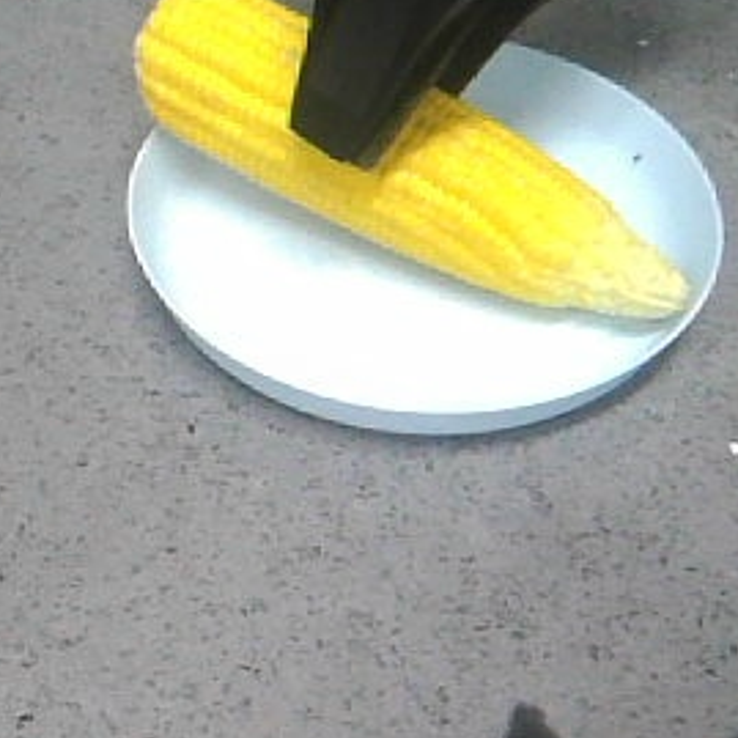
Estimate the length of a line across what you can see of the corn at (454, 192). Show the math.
True size ≈ 17.8 cm
Edge pixels: (147, 27), (676, 312)
Size in the image = √((676 − 147)² + (312 − 27)²) = 601 px
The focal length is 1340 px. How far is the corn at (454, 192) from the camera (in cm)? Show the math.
Depth = focal length × true size ÷ size in the image = 1340 × 17.8 ÷ 601 = 39.7 cm
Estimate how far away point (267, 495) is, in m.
0.372
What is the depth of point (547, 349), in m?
0.401
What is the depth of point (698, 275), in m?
0.403
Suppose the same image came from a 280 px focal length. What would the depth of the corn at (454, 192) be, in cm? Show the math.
Depth = focal length × true size ÷ size in the image = 280 × 17.8 ÷ 601 = 8.3 cm
